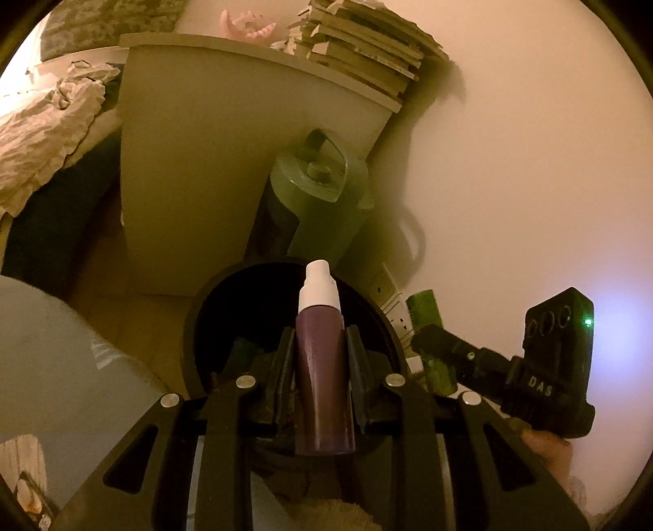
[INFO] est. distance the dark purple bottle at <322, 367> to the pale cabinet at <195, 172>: 50.1 cm
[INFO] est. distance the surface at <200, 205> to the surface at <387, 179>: 42.8 cm
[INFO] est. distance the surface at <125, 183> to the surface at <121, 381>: 49.4 cm
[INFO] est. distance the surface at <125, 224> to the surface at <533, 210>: 81.9 cm
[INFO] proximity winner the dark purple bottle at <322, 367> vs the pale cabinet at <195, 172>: the dark purple bottle
